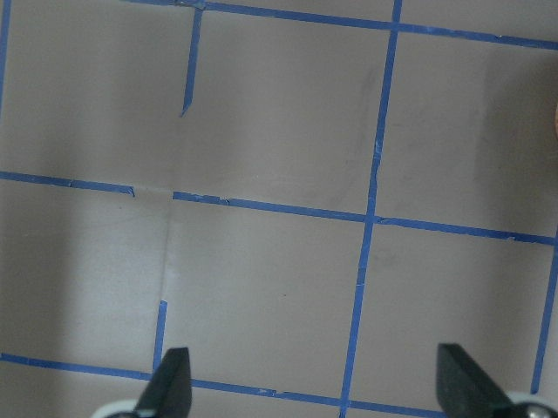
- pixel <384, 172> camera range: 0.504 m
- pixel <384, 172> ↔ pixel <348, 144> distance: 0.057 m
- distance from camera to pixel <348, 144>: 0.504 m
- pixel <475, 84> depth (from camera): 0.495 m
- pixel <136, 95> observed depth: 0.510 m
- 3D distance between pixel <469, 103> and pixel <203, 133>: 0.330 m
